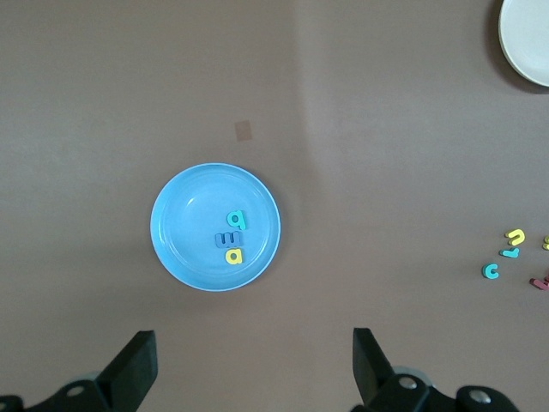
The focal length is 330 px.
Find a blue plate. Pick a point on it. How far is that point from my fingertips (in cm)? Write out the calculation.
Where the fingertips would meet: pixel (256, 335), depth ≈ 16.4 cm
Blue plate: pixel (216, 218), depth ≈ 52.7 cm
Forward = object depth - fingertip depth = 52.7 - 16.4 = 36.3 cm
Right of the fingertips ≈ -8.5 cm
Down from the fingertips ≈ -4.8 cm
Straight-line distance = √(forward² + right² + down²) = √(36.3² + (-8.5)² + (-4.8)²) = 37.6 cm
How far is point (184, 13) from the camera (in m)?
0.501
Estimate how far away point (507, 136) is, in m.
0.527
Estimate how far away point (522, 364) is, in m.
0.562
